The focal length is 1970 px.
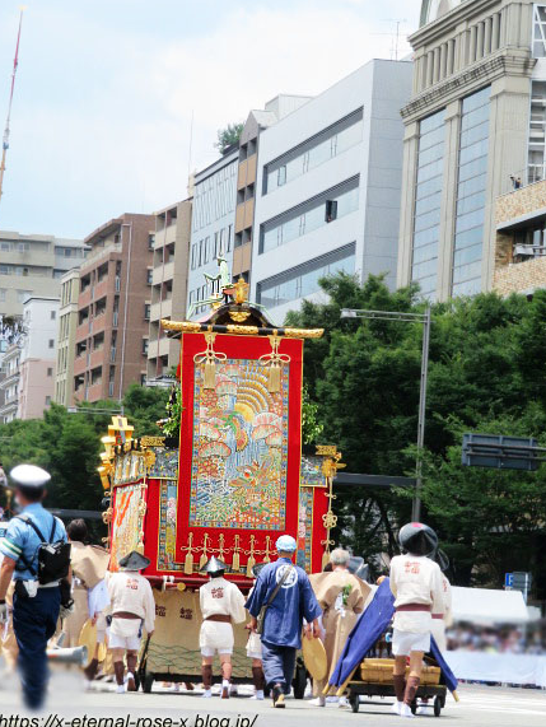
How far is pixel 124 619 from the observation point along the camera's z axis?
67.4 feet

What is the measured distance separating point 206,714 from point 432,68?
62.9 meters

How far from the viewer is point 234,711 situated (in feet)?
55.4

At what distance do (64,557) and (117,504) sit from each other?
13.7m

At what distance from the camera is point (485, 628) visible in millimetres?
14816

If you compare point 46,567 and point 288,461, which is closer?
point 46,567

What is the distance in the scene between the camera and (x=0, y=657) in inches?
385

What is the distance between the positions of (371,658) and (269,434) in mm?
5093

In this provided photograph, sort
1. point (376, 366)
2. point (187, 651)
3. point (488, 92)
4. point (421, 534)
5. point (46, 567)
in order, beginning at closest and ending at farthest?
point (46, 567) < point (421, 534) < point (187, 651) < point (376, 366) < point (488, 92)

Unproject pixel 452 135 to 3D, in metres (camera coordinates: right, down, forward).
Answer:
(6.68, -8.48, 73.24)

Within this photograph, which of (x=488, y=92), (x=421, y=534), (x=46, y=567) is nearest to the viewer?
(x=46, y=567)

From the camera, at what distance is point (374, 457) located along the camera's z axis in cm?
5146

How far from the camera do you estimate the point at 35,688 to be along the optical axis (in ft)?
32.4

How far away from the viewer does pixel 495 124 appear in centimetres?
6942

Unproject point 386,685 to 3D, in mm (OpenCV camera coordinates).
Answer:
(1093, 3106, 18981)

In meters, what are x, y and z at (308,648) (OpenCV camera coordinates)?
(0.39, 3.11, 21.48)

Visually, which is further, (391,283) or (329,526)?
(391,283)

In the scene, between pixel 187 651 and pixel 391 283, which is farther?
pixel 391 283

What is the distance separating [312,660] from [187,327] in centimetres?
470

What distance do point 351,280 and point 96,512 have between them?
2098 centimetres

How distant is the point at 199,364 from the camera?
23.9 m

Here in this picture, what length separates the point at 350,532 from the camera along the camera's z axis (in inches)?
2152

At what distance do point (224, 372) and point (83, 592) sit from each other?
11.1 ft
